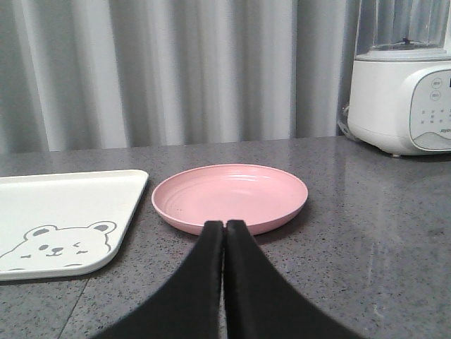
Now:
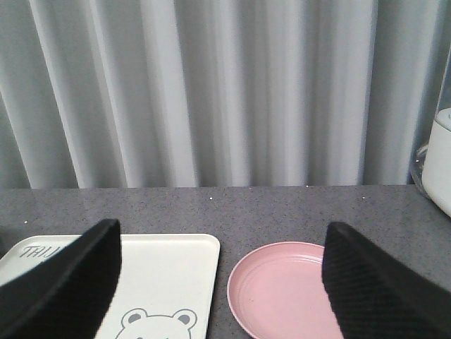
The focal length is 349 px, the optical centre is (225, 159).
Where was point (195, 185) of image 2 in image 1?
[126, 146]
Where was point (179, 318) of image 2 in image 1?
[95, 228]
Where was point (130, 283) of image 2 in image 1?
[39, 209]
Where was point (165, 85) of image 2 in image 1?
[92, 32]
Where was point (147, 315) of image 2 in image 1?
[57, 229]
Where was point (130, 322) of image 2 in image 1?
[34, 235]
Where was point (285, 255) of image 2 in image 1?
[217, 176]
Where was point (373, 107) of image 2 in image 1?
[300, 62]
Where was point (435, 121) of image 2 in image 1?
[355, 60]
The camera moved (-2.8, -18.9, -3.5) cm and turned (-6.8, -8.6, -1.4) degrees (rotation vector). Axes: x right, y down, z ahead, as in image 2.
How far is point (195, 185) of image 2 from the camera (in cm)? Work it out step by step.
In image 1: (126, 146)
Lens distortion: small
Corrected for the turn = (126, 146) rotated by (6.8, 8.6, 1.4) degrees = (181, 103)
Parallax in y = 103 − 185 = -82 px
Pixels from centre = 103 − 159 = -56 px
Depth = (focal length × move down − pixels from centre × move ahead) / parallax = (349 × (-18.9) − (-56) × (-3.5)) / (-82) = (-6596.1 − 196) / (-82) = -6792.1 / (-82) = 82.8 cm
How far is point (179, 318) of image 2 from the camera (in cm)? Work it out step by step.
In image 1: (95, 228)
Lens distortion: small
Corrected for the turn = (95, 228) rotated by (6.8, 8.6, 1.4) degrees = (152, 181)
Parallax in y = 181 − 318 = -137 px
Pixels from centre = 181 − 159 = 22 px
Depth = (focal length × move down − pixels from centre × move ahead) / parallax = (349 × (-18.9) − 22 × (-3.5)) / (-137) = (-6596.1 − (-77)) / (-137) = -6519.1 / (-137) = 47.6 cm
